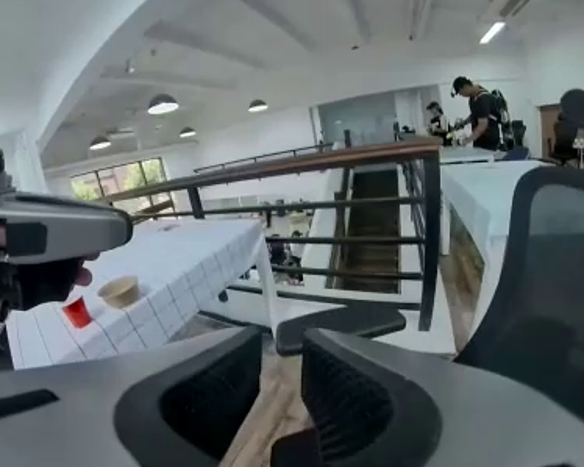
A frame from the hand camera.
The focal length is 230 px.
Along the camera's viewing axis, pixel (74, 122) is 388 cm out.
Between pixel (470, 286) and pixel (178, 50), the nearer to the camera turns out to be pixel (470, 286).
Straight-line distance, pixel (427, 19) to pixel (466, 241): 426 cm.
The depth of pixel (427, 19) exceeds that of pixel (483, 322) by 260 cm.
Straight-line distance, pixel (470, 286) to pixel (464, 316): 32 cm.
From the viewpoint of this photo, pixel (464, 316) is 119 cm away.
